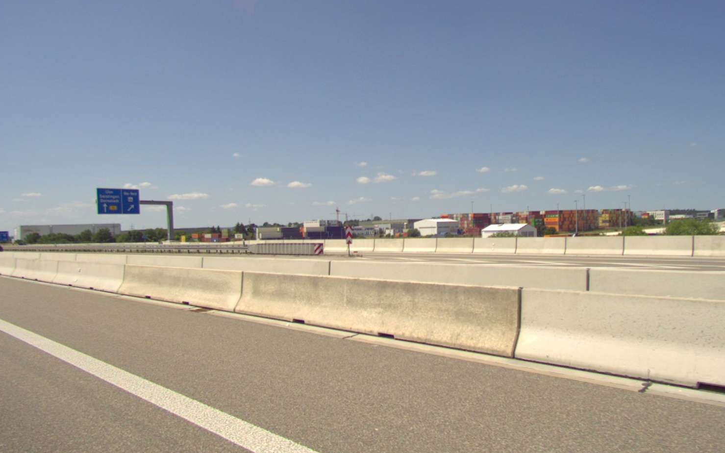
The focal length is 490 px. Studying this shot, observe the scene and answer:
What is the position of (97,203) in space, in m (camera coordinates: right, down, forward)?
(-40.27, -3.42, 75.51)

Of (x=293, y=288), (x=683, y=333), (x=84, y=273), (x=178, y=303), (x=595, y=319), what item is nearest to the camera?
(x=683, y=333)

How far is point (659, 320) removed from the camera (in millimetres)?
4860

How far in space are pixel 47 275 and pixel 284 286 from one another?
1427cm

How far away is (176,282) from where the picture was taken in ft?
38.8

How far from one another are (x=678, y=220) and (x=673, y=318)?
73.7 metres

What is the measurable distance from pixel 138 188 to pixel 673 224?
79.4m

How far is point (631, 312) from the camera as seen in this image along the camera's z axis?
5032 millimetres

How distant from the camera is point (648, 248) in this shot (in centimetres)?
2743

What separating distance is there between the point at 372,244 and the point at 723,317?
130 ft

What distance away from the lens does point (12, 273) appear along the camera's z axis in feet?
73.0

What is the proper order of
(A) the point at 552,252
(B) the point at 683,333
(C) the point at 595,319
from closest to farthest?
(B) the point at 683,333, (C) the point at 595,319, (A) the point at 552,252

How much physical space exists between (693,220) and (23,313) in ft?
238

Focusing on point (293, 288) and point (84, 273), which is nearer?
point (293, 288)

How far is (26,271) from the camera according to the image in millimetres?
20856

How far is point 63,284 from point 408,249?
27.7 meters

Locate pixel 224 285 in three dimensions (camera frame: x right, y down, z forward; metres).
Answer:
(-2.90, 1.21, 10.34)

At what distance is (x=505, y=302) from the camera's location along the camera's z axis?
5.99 meters

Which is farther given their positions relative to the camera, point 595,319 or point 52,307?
point 52,307

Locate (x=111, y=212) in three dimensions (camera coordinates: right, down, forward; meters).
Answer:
(-38.94, -2.06, 76.79)

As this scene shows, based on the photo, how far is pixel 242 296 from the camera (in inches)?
388

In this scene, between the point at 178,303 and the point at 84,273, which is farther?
the point at 84,273

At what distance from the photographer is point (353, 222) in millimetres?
34652
